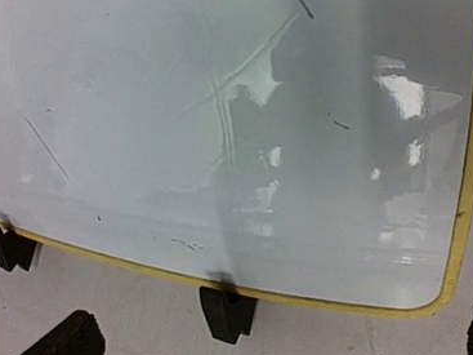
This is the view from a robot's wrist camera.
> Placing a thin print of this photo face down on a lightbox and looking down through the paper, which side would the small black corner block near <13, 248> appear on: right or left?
Right.
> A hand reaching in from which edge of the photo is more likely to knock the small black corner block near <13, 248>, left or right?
Left.
